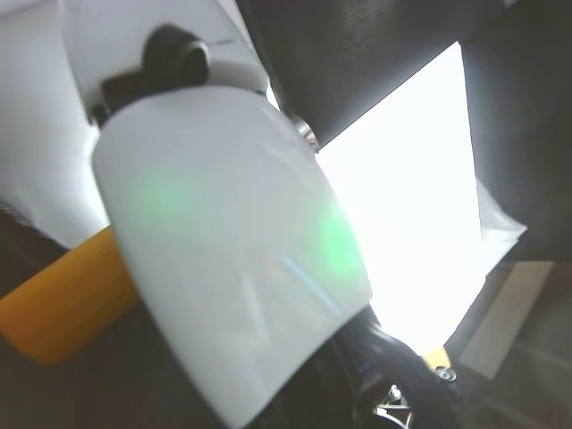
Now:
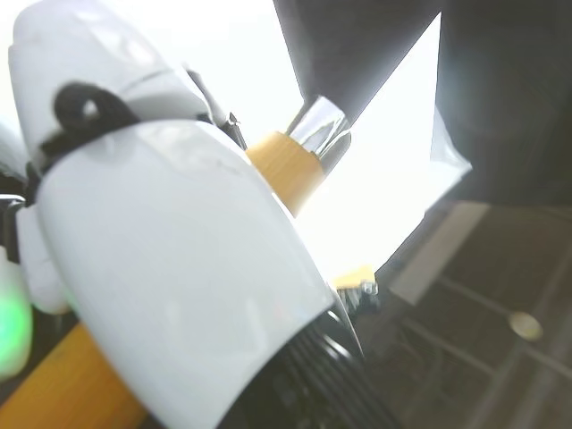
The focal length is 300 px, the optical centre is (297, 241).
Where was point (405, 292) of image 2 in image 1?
[479, 364]
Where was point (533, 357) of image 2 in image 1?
out of view
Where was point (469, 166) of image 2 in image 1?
[525, 228]
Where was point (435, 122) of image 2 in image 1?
[479, 195]
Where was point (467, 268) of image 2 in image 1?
[550, 331]
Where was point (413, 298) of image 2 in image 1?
[489, 370]
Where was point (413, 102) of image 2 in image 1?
[454, 182]
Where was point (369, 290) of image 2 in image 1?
[446, 375]
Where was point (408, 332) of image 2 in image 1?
[493, 412]
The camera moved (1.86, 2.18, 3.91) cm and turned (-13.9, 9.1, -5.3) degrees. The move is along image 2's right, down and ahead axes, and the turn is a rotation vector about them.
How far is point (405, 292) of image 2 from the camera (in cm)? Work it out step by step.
Match in image 1: (479, 364)
Lens distortion: too large to triangulate
Estimated depth: about 218.2 cm
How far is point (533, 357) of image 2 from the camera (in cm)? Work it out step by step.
Match in image 1: out of view, so can't triangulate
Estimated depth: about 177.6 cm
